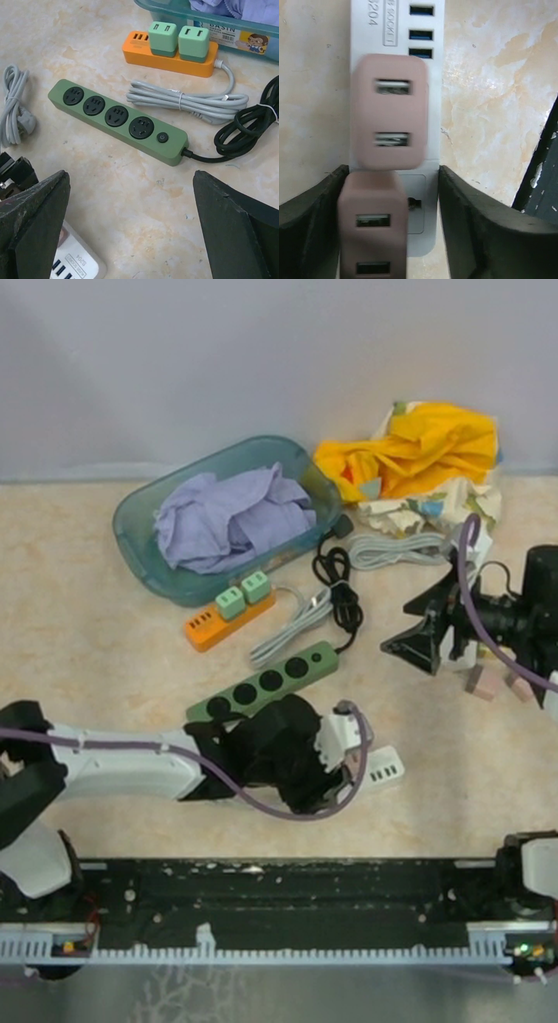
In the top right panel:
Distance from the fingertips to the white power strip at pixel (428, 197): 1.0 inches.
